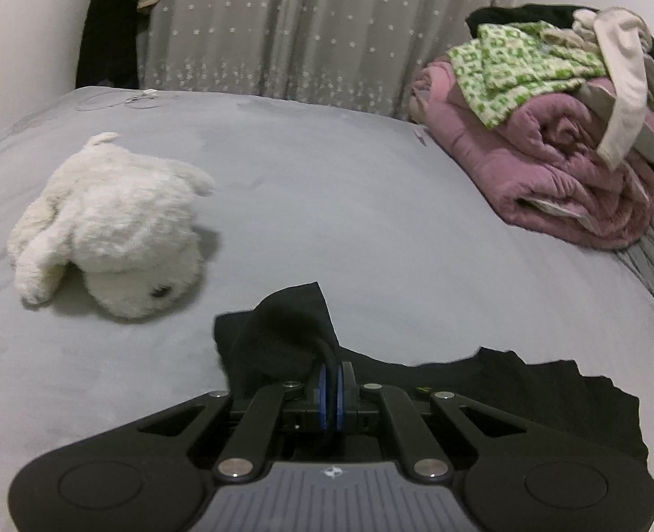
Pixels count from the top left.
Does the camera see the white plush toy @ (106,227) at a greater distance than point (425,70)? no
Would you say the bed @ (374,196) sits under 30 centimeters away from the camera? no
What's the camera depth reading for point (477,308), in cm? 36.0 centimeters
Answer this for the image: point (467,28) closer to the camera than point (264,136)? no
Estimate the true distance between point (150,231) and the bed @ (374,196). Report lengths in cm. 38.3 centimeters
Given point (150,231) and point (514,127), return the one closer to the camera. point (150,231)
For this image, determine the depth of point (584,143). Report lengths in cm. 52.1 centimeters
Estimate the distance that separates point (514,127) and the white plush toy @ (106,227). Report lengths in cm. 68.8 centimeters
